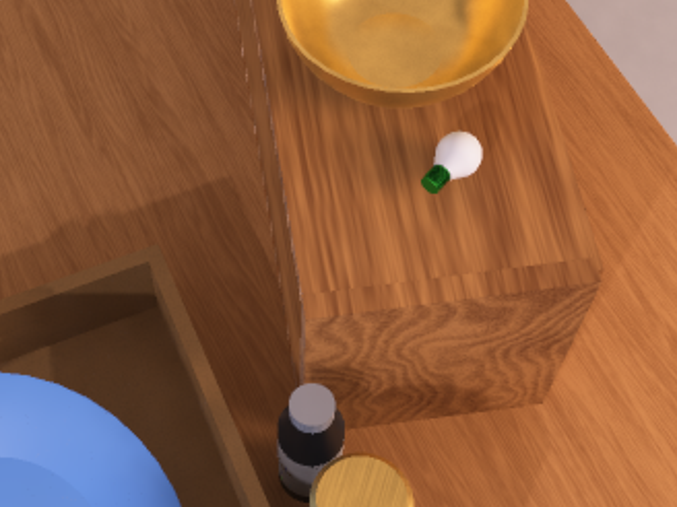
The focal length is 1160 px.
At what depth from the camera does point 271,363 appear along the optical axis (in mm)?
909

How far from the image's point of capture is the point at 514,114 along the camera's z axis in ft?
2.62

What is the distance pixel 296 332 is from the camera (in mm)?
904

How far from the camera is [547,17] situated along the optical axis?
3.595ft

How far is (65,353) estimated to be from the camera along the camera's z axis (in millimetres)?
904

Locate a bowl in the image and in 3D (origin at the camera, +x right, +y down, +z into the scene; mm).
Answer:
(401, 3), at (43, -175, 836)

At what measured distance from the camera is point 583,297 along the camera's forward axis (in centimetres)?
74.9

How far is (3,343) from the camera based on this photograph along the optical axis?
874mm
